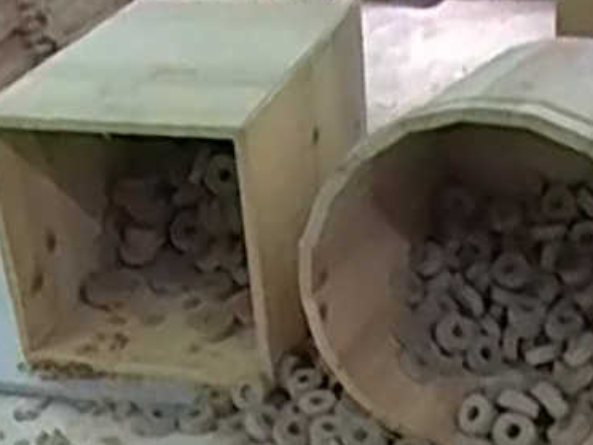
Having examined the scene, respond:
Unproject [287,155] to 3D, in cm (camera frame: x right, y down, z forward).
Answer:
(-0.6, -4.5, 78.2)

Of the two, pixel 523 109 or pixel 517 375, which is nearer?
pixel 523 109

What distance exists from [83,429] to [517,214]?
13.33 inches

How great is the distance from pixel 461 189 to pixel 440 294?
0.082 m

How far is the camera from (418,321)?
78.2 cm

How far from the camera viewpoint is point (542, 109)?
619mm

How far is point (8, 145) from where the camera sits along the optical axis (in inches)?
31.19

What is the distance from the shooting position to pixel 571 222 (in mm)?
798

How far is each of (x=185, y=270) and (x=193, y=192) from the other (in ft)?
0.212

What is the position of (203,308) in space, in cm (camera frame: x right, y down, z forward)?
(-7.0, 6.5, 87.2)

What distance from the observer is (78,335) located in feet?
2.795

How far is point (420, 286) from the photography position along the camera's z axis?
2.637 ft

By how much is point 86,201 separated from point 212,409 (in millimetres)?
205

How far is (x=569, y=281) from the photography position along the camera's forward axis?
2.554 feet

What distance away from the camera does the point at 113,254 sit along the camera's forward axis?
923 millimetres

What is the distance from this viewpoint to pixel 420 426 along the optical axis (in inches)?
28.39

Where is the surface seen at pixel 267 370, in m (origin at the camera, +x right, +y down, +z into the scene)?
(-0.020, 0.101, 0.793)

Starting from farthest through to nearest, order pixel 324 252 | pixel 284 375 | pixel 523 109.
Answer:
pixel 284 375 > pixel 324 252 > pixel 523 109

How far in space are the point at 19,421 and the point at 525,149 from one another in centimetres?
40.2

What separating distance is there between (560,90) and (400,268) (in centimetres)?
19.4

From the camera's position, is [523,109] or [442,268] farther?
[442,268]

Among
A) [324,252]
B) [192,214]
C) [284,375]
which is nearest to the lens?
[324,252]
